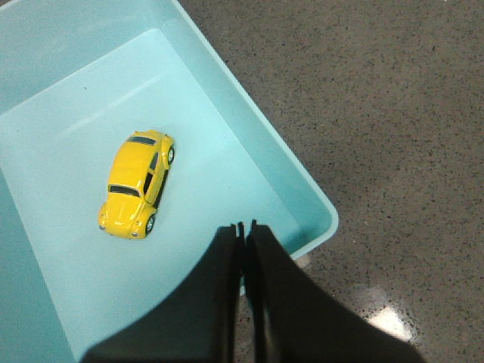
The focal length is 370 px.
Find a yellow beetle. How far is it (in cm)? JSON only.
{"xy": [144, 159], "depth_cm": 32.9}
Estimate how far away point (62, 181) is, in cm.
37.1
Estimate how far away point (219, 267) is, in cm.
9.2
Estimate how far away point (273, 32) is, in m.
0.411
